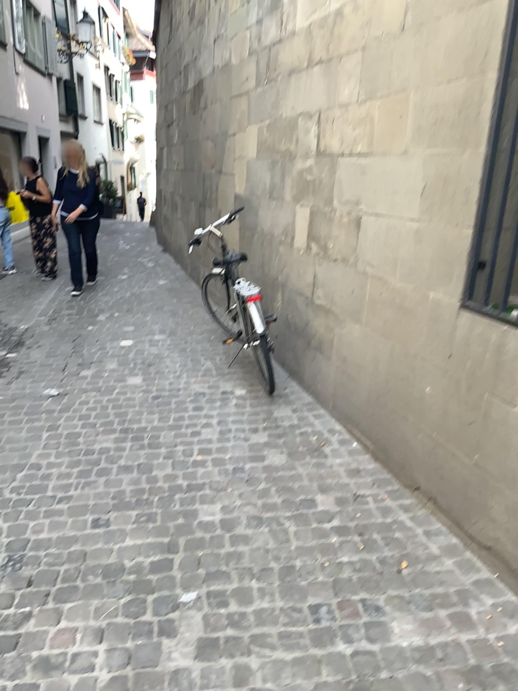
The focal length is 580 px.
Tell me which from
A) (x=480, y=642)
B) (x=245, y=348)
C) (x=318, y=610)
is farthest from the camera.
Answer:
(x=245, y=348)

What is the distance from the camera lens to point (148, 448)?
306 centimetres

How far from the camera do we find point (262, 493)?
104 inches

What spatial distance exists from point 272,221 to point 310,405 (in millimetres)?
1659

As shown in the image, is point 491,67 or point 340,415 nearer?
point 491,67

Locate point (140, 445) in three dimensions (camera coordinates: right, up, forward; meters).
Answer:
(-0.63, -0.58, 3.09)

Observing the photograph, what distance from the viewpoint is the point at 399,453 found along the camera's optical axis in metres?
2.84

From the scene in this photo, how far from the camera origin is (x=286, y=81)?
13.7 ft

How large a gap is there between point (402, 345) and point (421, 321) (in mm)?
197

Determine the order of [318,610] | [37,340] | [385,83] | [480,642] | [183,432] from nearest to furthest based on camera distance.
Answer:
1. [480,642]
2. [318,610]
3. [385,83]
4. [183,432]
5. [37,340]

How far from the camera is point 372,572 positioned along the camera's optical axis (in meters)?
2.15

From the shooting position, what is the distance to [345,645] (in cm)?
184

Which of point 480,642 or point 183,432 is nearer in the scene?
point 480,642

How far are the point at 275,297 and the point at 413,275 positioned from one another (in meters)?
1.97

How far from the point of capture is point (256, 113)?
16.2 feet

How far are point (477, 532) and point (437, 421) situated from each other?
48 centimetres

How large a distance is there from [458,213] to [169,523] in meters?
1.77

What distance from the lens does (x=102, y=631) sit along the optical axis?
1.90m

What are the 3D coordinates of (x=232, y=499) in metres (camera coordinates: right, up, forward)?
(-0.12, -0.73, 2.61)

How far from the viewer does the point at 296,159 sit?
13.1 feet

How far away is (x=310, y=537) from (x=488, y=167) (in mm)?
1607

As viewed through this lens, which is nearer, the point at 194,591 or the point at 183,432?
the point at 194,591

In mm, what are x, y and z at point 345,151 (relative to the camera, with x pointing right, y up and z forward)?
(496, 1059, 3268)
